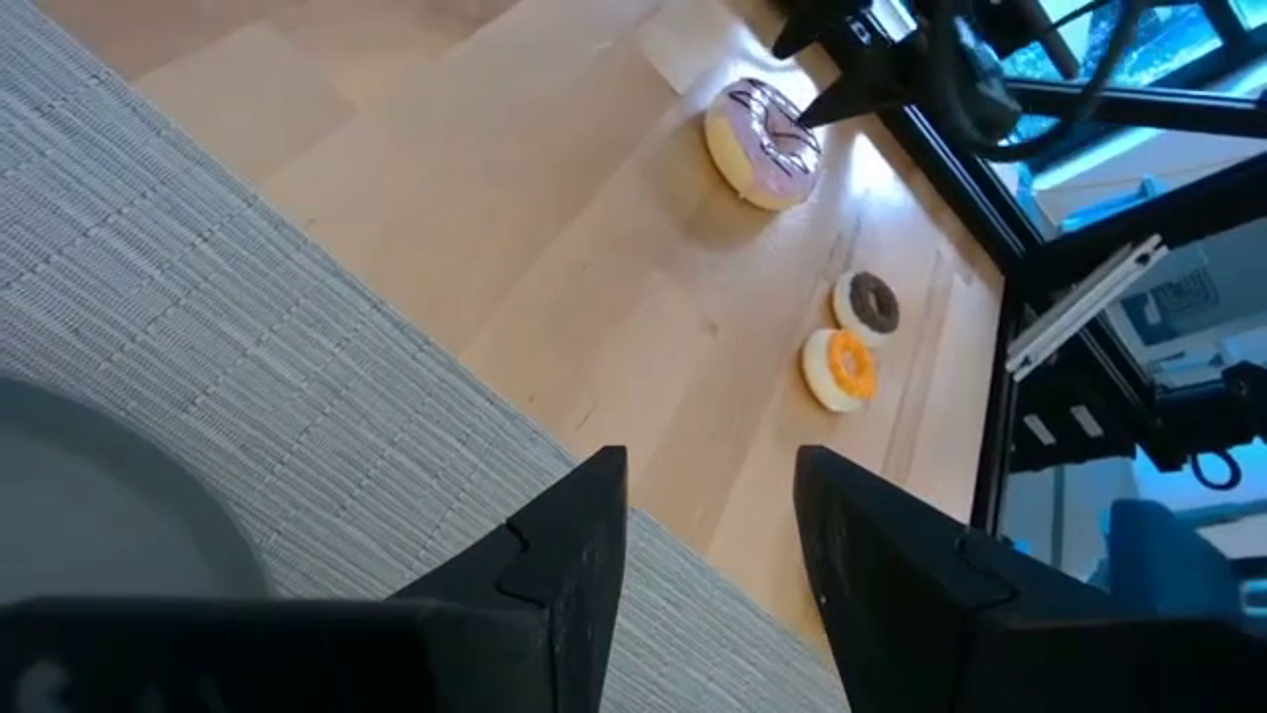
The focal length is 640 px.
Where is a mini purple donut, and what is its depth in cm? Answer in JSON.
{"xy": [767, 151], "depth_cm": 36.9}
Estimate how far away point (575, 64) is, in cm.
34.1
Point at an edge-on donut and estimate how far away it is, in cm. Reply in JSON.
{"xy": [864, 300], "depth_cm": 40.6}
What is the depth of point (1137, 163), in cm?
240.1
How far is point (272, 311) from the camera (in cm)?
21.7
